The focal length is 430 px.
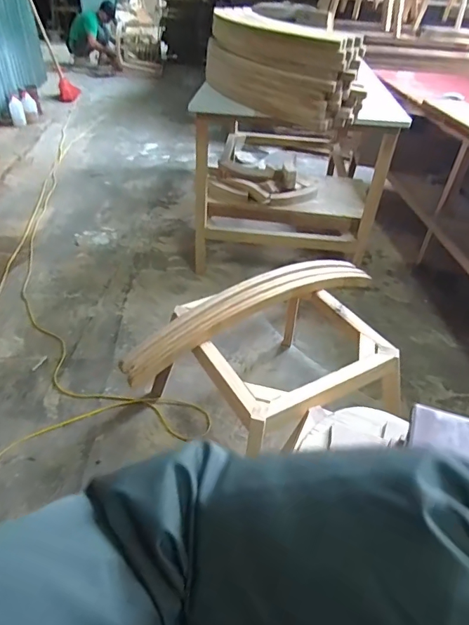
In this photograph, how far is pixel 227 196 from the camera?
6.616ft

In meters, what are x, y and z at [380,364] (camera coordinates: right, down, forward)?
(0.370, 0.131, 1.089)

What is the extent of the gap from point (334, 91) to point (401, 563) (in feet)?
4.576

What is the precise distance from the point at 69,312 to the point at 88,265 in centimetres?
41.3

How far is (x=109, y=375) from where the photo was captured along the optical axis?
152.9cm

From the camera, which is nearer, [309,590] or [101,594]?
[309,590]

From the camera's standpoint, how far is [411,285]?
2081 mm

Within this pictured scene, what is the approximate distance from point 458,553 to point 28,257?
7.557ft

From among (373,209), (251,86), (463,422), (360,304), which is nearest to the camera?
(463,422)

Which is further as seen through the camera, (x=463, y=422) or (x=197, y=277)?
(x=197, y=277)

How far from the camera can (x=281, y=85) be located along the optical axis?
1.452 meters

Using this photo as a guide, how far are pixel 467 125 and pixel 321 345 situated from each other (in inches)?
41.50

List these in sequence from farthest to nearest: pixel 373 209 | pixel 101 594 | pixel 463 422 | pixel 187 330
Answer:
pixel 373 209 → pixel 187 330 → pixel 463 422 → pixel 101 594

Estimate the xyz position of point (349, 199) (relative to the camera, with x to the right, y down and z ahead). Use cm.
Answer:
(57.0, -56.2, 214.3)

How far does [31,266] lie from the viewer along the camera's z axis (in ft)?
6.855

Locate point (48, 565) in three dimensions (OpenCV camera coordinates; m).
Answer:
(-0.085, 0.116, 0.199)

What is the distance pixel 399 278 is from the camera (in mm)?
2108

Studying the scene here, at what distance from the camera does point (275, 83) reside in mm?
1472

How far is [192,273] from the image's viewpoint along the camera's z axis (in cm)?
209.2

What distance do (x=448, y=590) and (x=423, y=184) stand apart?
2.549 meters

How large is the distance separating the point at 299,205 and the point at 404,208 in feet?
1.992

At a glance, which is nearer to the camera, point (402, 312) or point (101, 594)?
point (101, 594)

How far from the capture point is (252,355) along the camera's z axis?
1.667 m
